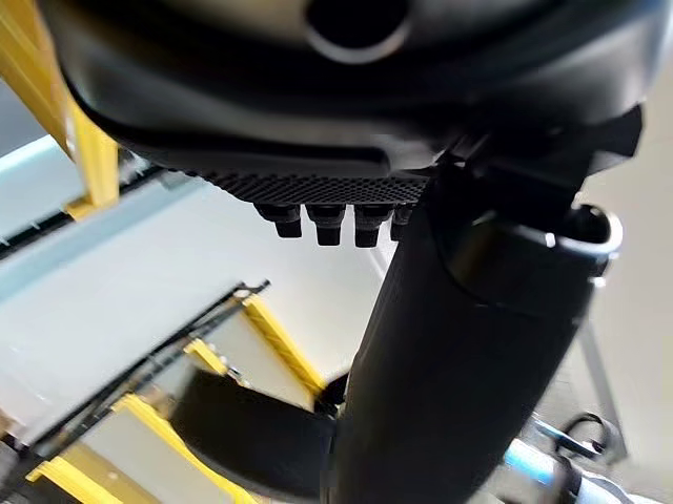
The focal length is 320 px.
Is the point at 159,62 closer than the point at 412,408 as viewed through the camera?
Yes

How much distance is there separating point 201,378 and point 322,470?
61 millimetres

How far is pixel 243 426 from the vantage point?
12.5 centimetres

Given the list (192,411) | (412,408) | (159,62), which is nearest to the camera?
(159,62)

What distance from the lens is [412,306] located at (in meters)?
0.065

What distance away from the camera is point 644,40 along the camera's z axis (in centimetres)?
3.9

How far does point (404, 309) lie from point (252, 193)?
0.049 metres

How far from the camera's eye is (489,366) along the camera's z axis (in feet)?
0.202

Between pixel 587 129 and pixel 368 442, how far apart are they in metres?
0.077

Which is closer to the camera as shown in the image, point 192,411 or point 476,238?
point 476,238

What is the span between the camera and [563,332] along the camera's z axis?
2.32 inches

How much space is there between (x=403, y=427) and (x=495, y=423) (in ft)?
0.063

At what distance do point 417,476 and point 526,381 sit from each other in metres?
0.035

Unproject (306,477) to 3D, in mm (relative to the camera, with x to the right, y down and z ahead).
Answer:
(-17, 79, 120)

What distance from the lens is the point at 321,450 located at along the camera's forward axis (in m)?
0.124

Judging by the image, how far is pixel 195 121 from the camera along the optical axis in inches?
2.06

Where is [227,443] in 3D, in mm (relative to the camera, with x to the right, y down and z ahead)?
(-47, 68, 122)

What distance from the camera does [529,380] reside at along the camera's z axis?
6.1 centimetres

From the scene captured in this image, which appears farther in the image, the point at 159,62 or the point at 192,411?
the point at 192,411

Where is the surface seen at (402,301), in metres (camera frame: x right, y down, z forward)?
(0.011, 0.008, 0.067)

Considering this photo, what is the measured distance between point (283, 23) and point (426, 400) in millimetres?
69

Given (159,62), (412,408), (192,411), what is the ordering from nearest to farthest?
(159,62)
(412,408)
(192,411)

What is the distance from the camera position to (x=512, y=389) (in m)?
0.062
